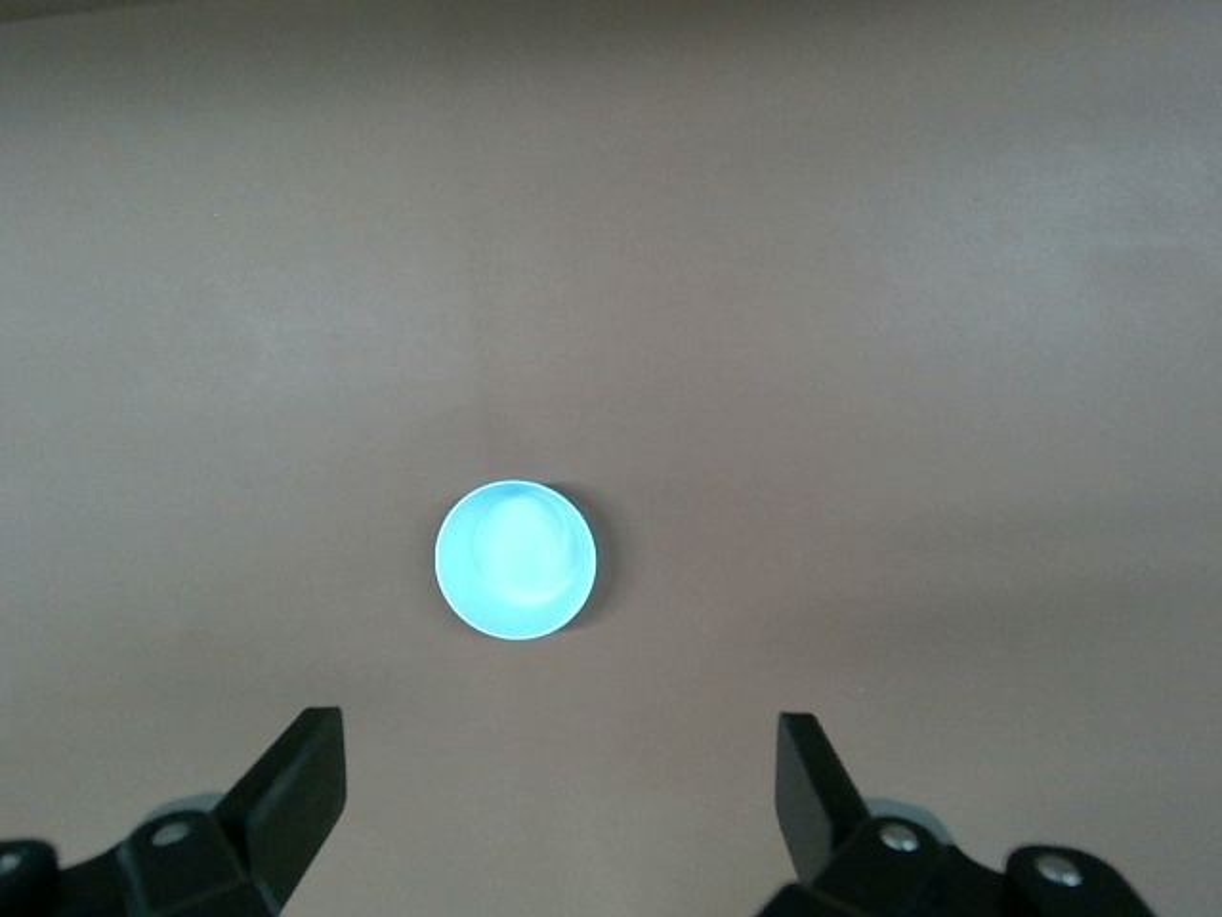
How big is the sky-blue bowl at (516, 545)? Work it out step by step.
Actual size ~ 12.2 cm
Edge pixels: (515, 480), (515, 639)
Apparent size = 639 - 480 = 159 px
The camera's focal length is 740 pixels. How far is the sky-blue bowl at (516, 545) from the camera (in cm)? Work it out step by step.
Depth = focal length * actual size / apparent size = 740 * 12.2 / 159 = 56.8 cm
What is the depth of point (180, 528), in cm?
59.9
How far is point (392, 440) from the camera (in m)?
0.584
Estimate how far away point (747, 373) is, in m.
0.565
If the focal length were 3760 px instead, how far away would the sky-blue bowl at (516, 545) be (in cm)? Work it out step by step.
Depth = focal length * actual size / apparent size = 3760 * 12.2 / 159 = 288.5 cm
